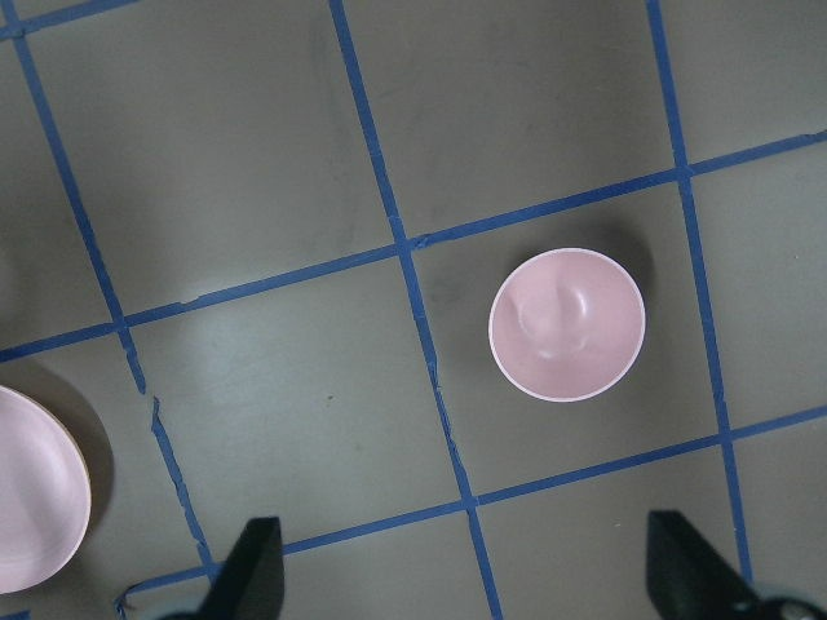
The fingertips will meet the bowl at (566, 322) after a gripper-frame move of 112mm to the right, 13mm up and 353mm forward.
